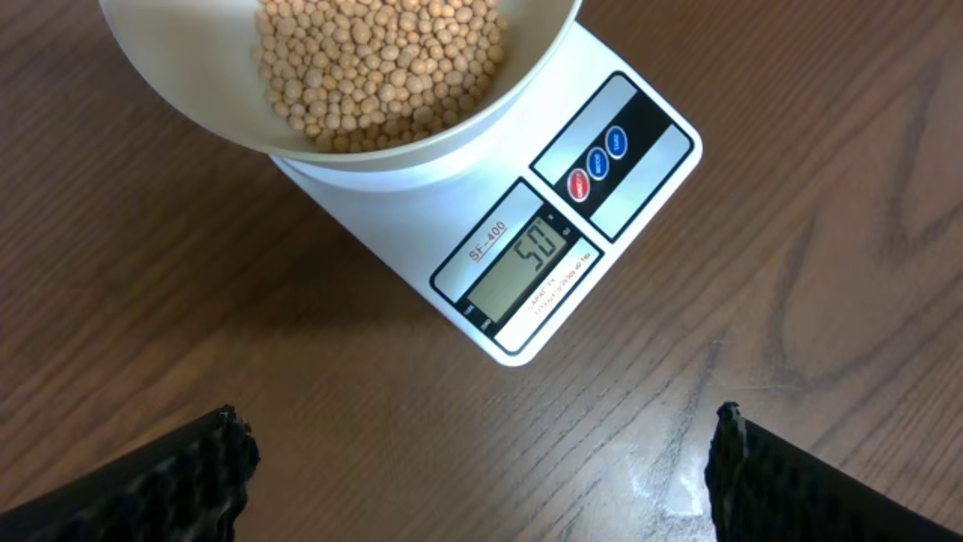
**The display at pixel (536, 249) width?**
In reality, the display at pixel (536, 249) is 1.9 cm wide.

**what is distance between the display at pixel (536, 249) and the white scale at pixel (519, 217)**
Measured point to point, the display at pixel (536, 249) and the white scale at pixel (519, 217) are 1.7 cm apart.

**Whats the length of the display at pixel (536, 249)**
At its longest, the display at pixel (536, 249) measures roughly 5.3 cm.

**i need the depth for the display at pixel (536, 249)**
By my estimate, the display at pixel (536, 249) is 23.8 cm from the camera.

